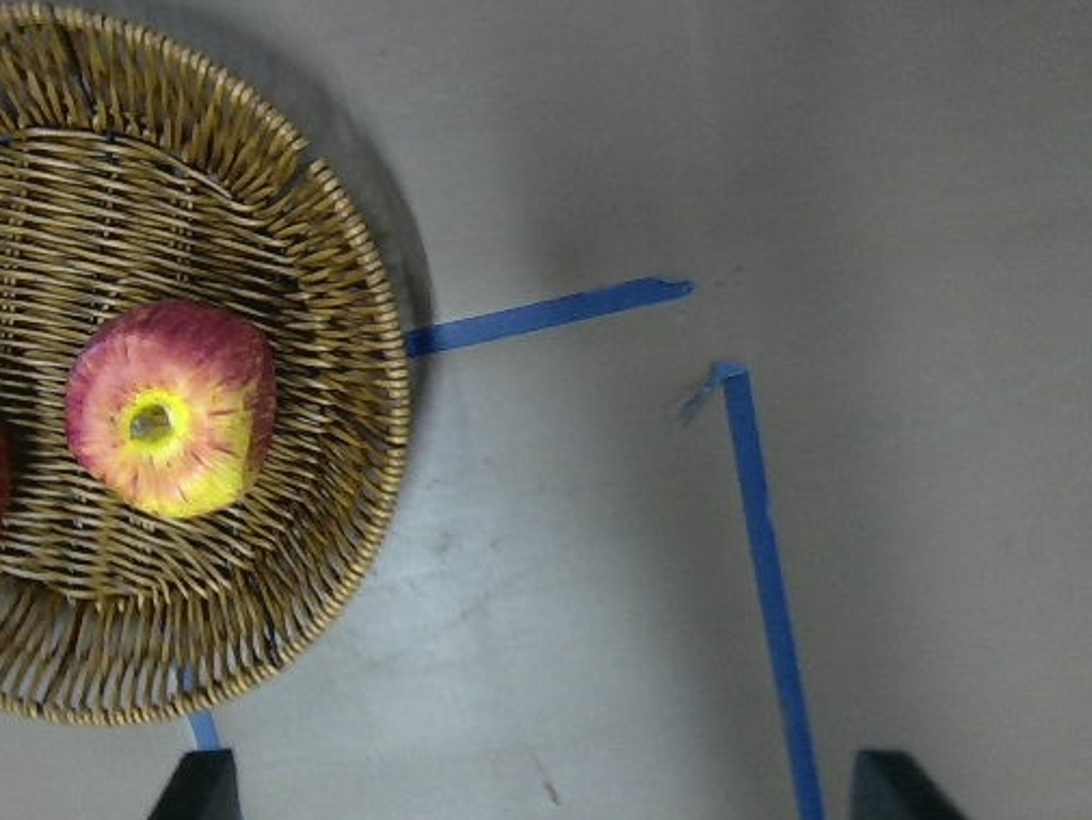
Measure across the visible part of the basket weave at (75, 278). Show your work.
Real size ≈ 25.4 cm
Endpoints: (75, 9), (75, 721)
Size in pixels = 721 - 9 = 712 px
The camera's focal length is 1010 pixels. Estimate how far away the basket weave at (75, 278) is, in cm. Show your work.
Depth = focal length * real size / size in pixels = 1010 * 25.4 / 712 = 36.0 cm
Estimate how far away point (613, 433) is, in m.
0.377
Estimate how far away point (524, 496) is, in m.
0.387
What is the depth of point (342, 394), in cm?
37.0
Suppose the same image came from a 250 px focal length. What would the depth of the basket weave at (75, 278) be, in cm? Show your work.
Depth = focal length * real size / size in pixels = 250 * 25.4 / 712 = 8.9 cm
